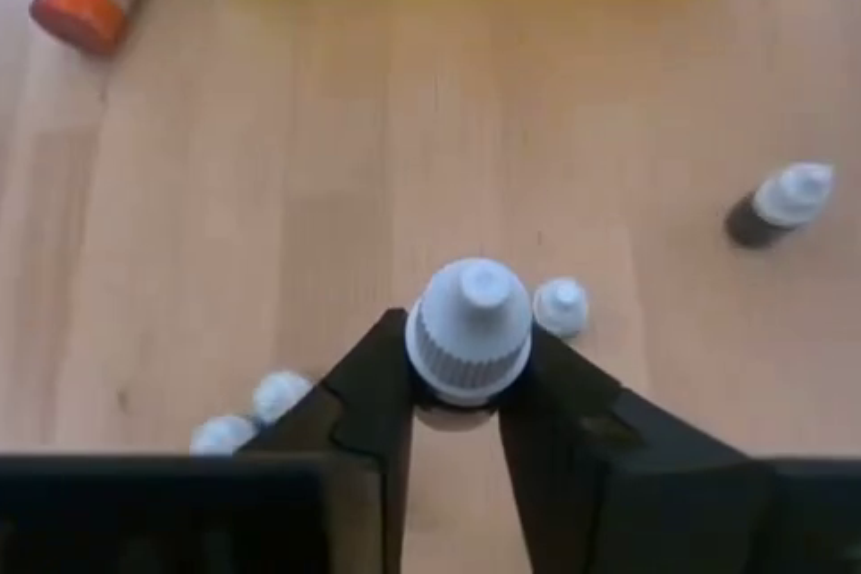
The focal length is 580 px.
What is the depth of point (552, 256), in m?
0.221
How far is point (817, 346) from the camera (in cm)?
19.8
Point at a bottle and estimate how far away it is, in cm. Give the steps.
Pixel: (468, 340)
Opposite edges: (422, 379), (521, 280)
Span in pixels = sqrt((521 - 422)^2 + (379 - 280)^2) = 140 px
Actual span ≈ 1.9 cm
Depth = focal length * actual span / span in pixels = 580 * 1.9 / 140 = 7.9 cm
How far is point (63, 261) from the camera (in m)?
0.254
